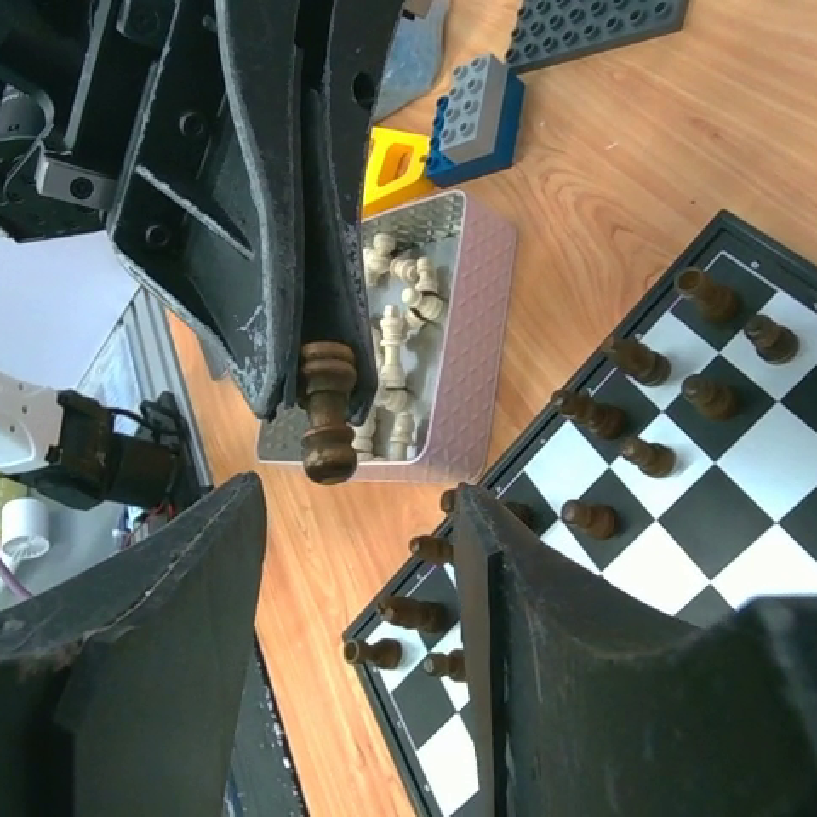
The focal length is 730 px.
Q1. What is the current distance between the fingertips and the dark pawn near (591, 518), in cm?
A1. 21.1 centimeters.

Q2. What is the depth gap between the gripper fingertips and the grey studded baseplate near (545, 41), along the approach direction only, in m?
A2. 0.409 meters forward.

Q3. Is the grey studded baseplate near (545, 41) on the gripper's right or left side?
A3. Right, I think.

